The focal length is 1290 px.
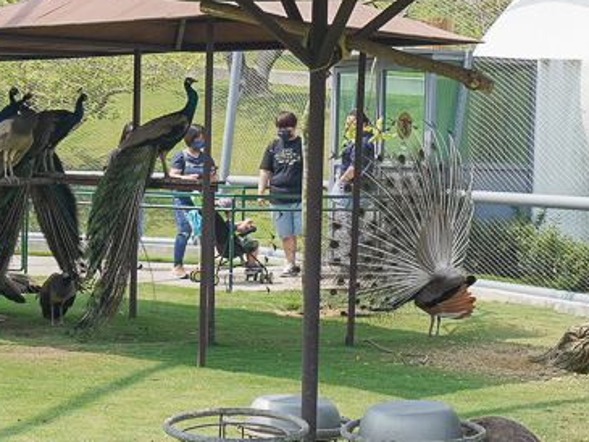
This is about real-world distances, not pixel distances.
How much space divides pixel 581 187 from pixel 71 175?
238 inches

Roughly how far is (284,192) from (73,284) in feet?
11.8

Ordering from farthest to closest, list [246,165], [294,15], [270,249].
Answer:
[246,165], [270,249], [294,15]

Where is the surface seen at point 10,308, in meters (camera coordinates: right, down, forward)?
(-2.60, 0.80, 11.70)

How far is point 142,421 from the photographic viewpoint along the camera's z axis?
6.98 metres

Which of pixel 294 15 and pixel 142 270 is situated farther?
pixel 142 270

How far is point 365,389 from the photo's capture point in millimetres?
8108

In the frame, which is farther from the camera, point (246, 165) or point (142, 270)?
point (246, 165)

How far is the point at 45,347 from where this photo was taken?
371 inches

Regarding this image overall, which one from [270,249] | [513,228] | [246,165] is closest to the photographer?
[513,228]

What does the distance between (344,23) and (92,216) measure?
182 inches

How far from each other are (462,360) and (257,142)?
18801 millimetres

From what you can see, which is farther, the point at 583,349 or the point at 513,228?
the point at 513,228

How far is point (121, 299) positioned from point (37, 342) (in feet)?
2.33

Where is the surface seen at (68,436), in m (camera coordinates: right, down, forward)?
(-1.16, 1.10, 6.57)

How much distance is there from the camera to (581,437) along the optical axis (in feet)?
23.6

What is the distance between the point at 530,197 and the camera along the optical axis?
39.9 feet

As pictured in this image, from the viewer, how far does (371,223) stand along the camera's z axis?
10.7 meters

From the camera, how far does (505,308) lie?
12.1m

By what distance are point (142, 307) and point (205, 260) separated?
3302 millimetres

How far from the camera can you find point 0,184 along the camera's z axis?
9710mm

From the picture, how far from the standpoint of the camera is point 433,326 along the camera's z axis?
1057cm

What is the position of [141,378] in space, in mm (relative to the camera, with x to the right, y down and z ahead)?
(-982, 1005, 8234)
